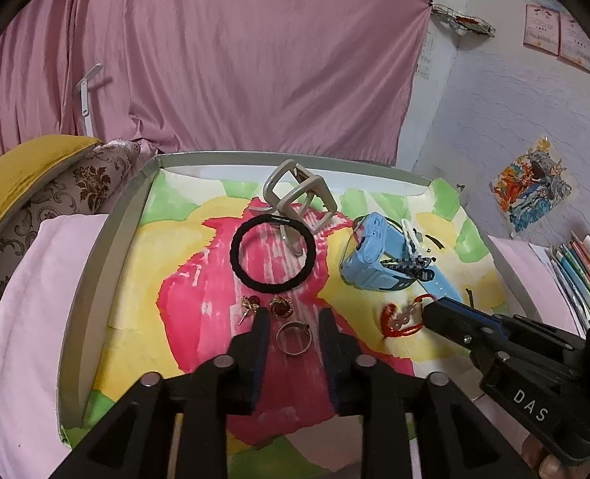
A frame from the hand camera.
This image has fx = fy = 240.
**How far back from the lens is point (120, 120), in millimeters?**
About 821 mm from the camera.

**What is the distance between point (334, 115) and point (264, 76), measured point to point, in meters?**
0.361 m

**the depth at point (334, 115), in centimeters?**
The depth is 101.5 cm.

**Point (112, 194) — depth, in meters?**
Somewhere near 0.588 m.

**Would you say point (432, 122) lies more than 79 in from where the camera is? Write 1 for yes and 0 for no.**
0

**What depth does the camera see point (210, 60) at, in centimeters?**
Depth: 77.6 cm.

